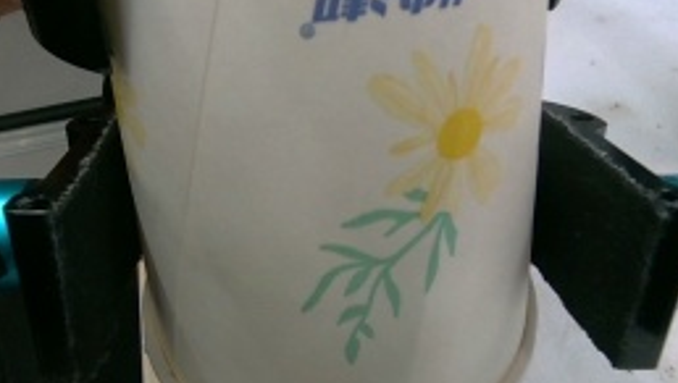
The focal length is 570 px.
What distance is pixel (30, 226) from the camera at? I need it in cm. Reply in plain English. Answer: Around 7.2 cm.
Pixel (232, 3) or pixel (429, 316): which one is farther away from the camera? Reply in plain English. Answer: Pixel (429, 316), I'd say.
Can you tell how far pixel (471, 261) is from the camera? I need it in cm. Reply in plain English. Answer: It's about 8.1 cm away.
For pixel (156, 119) and pixel (645, 129), which is farther from the camera? Reply in plain English. Answer: That would be pixel (645, 129).
What's the camera depth reading for pixel (363, 166)? I need it in cm. Reply in plain English. Answer: 6.9 cm, roughly.
How long would a straight line from pixel (429, 316) to pixel (645, 129) be? I need it in cm. Reply in plain English. Answer: I get 22.3 cm.
